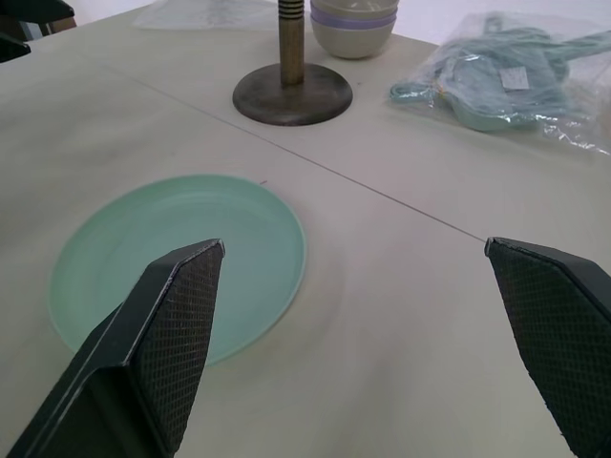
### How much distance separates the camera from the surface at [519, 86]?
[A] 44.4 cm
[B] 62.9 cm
[A]

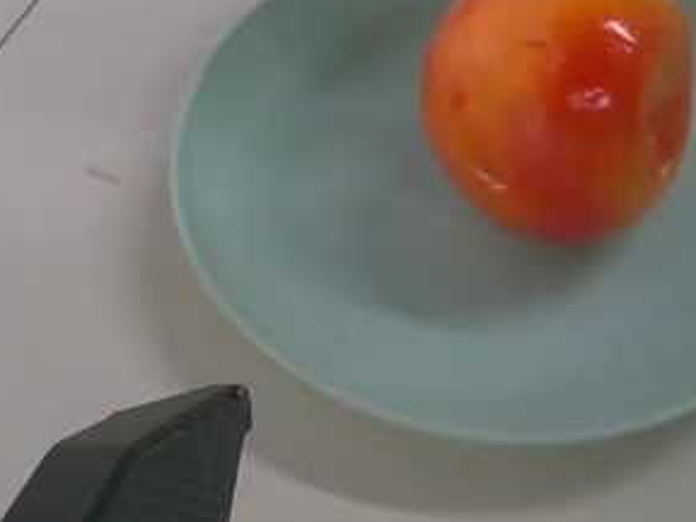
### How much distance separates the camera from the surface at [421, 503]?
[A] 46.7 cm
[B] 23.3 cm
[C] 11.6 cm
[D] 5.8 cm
[B]

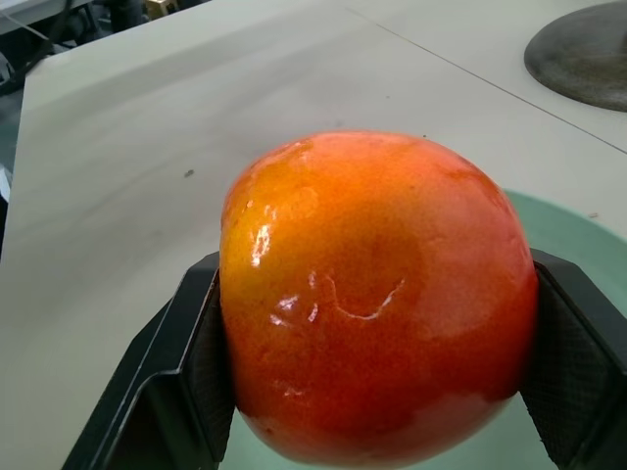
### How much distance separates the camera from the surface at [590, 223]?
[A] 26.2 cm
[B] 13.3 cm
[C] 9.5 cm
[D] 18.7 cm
[D]

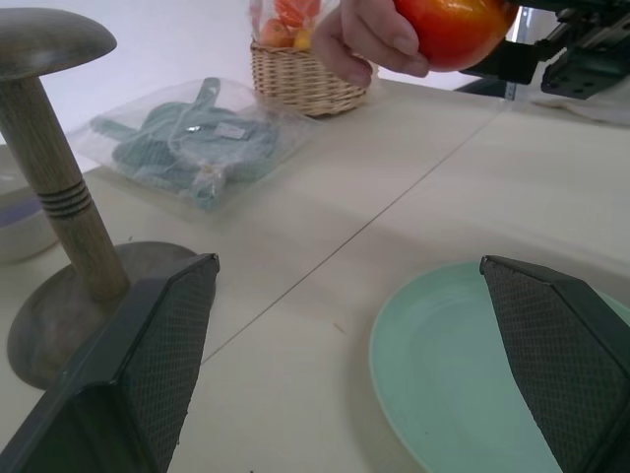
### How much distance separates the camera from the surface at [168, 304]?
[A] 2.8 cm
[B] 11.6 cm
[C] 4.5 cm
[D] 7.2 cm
[D]

